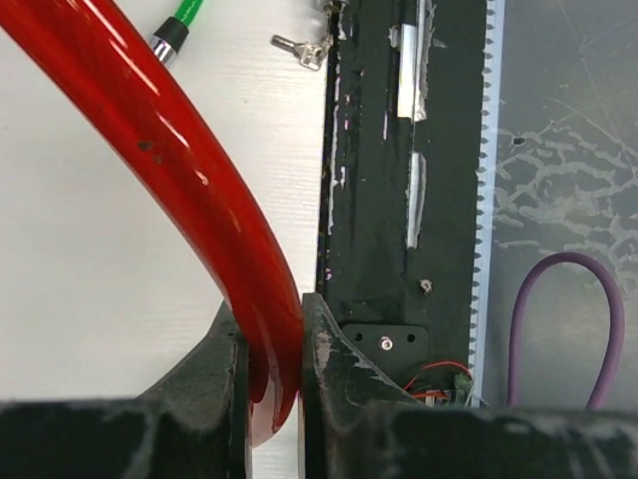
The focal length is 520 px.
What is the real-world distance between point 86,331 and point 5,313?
5.8 cm

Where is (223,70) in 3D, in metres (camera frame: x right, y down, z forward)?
(-0.070, -0.123, 0.376)

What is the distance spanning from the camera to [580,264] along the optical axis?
1.387ft

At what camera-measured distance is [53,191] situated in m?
0.36

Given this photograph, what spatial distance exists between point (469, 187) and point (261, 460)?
0.37m

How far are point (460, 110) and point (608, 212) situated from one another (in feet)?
0.48

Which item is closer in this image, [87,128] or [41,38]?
[41,38]

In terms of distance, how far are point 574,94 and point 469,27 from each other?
99 mm

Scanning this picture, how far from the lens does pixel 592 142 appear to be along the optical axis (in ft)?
1.38

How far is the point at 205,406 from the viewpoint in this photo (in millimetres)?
72

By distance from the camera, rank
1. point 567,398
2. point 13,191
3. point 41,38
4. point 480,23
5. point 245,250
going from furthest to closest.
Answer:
point 567,398 → point 480,23 → point 13,191 → point 245,250 → point 41,38

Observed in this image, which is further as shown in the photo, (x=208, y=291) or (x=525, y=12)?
(x=525, y=12)

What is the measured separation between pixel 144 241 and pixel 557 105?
1.088 feet

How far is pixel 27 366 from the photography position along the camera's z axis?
36.2 cm

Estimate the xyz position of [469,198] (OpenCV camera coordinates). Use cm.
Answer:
(11.4, -3.1, 40.5)

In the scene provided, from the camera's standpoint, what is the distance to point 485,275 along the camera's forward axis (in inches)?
16.17

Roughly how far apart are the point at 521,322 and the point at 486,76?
0.19m

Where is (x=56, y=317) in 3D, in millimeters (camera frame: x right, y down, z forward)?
(-190, 57, 364)

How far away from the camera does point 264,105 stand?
0.38 meters

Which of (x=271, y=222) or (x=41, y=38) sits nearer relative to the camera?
(x=41, y=38)

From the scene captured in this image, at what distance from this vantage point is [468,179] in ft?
1.33

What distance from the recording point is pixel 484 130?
0.41 metres

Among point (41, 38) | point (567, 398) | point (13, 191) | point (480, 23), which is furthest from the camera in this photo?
point (567, 398)
